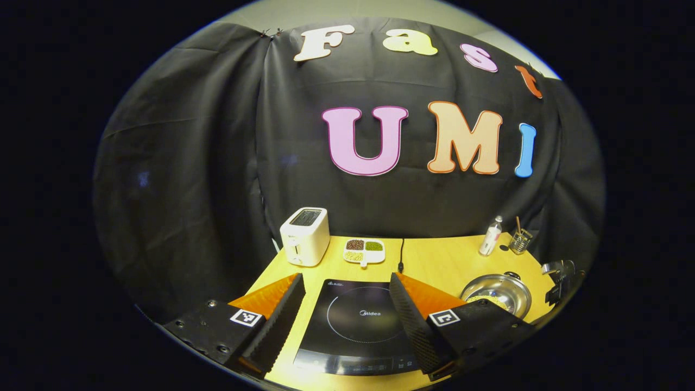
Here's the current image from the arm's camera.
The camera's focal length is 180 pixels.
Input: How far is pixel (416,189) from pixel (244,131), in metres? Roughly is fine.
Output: Around 0.77 metres.
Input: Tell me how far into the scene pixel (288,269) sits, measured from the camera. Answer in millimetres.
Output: Approximately 518 millimetres.
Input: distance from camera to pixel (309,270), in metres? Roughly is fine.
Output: That's 0.52 metres.
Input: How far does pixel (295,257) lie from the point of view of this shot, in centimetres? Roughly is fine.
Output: 52 centimetres or so.
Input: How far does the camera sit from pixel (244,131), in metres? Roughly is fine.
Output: 0.61 metres.
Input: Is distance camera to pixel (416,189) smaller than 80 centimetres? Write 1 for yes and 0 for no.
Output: 1
